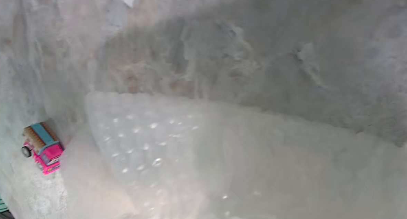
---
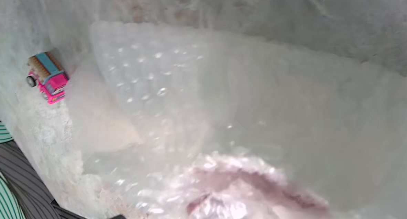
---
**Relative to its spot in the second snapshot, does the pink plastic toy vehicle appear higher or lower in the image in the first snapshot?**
Lower

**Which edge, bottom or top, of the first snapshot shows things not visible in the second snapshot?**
Top

